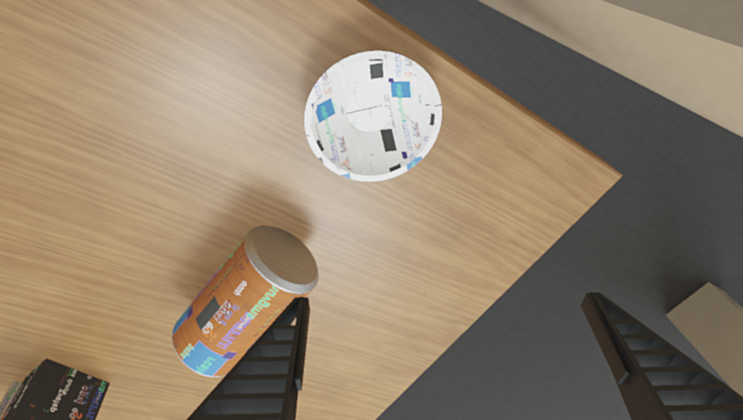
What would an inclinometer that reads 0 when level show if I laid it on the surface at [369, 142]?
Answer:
36°
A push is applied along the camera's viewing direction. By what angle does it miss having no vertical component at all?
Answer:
54°
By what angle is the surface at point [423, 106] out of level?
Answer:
43°
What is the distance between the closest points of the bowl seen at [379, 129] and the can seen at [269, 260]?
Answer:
2.9 in
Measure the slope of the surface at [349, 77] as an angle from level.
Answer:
40°
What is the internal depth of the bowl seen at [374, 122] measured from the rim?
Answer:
0.8 in
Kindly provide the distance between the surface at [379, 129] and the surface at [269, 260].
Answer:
4.9 in
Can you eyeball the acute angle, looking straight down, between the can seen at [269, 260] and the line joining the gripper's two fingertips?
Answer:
50°
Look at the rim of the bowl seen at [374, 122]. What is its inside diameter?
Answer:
3.3 in
